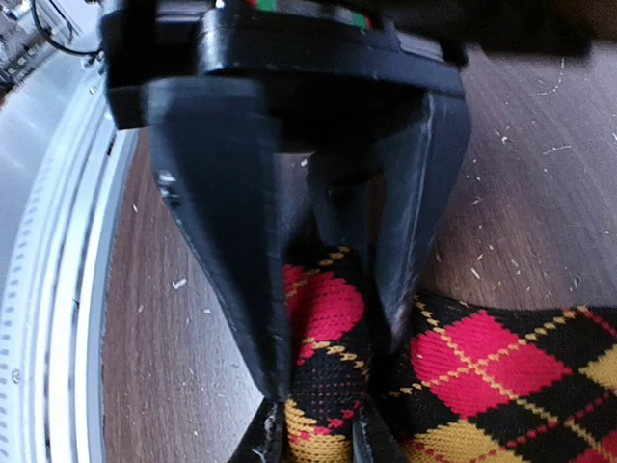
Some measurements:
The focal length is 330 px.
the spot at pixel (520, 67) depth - 147 millimeters
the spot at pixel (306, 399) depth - 70 millimeters
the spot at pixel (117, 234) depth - 169 millimeters
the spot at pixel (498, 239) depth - 114 millimeters
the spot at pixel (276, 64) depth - 52 millimeters
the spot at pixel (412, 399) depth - 91 millimeters
